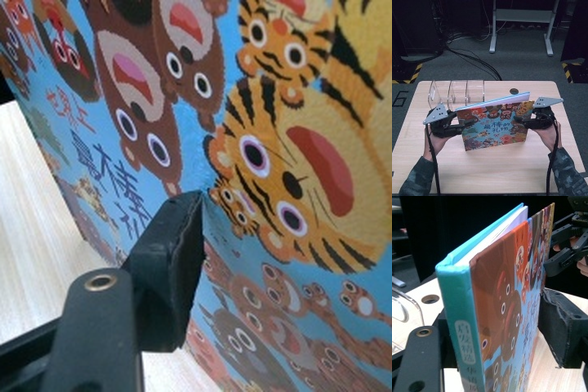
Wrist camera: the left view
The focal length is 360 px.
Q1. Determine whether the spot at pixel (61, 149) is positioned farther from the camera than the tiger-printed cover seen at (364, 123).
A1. yep

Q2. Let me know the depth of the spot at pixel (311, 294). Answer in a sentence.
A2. The spot at pixel (311, 294) is at a depth of 8.5 cm.

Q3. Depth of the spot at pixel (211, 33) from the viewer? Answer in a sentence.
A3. The estimated depth of the spot at pixel (211, 33) from the camera is 7.0 cm.

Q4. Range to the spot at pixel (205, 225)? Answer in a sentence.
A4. Measured from the camera, the spot at pixel (205, 225) is 11.9 cm away.

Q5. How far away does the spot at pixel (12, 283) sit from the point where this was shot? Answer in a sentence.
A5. The spot at pixel (12, 283) lies at roughly 32.4 cm from the camera.

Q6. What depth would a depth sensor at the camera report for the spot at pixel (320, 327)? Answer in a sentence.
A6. The depth of the spot at pixel (320, 327) is 8.9 cm.

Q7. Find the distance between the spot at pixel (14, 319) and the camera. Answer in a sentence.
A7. In camera coordinates, the spot at pixel (14, 319) has a depth of 29.9 cm.

